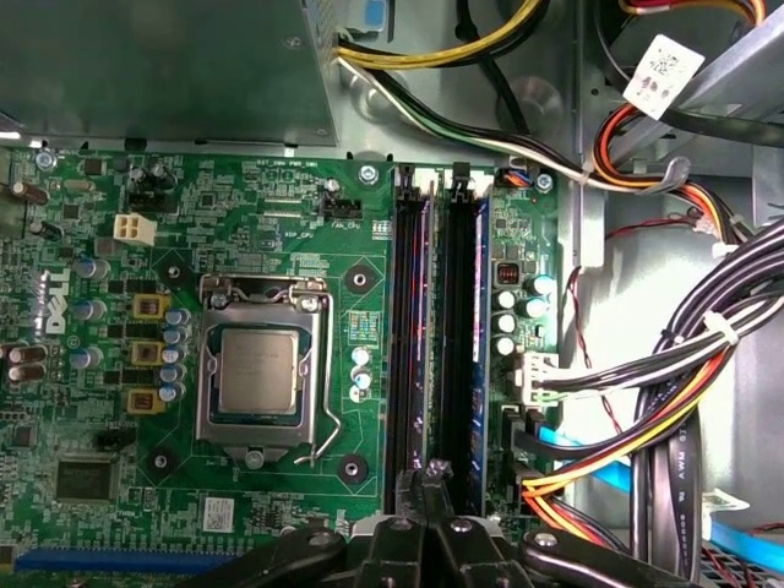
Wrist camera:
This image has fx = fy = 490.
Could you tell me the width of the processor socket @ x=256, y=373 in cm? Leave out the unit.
3.1
